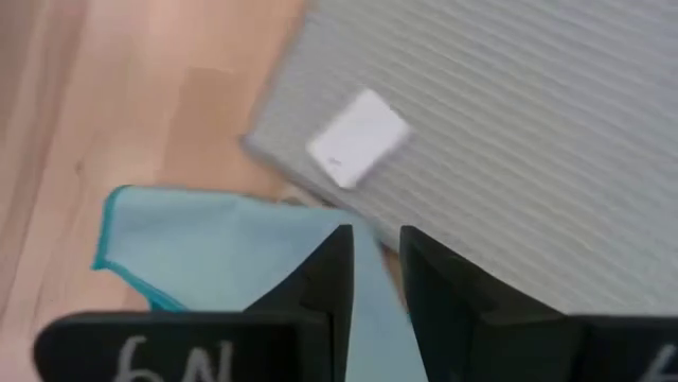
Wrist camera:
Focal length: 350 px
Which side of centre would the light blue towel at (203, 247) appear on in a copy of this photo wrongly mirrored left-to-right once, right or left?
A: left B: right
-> B
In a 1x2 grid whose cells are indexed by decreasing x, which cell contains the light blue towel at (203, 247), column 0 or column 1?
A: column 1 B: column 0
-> A
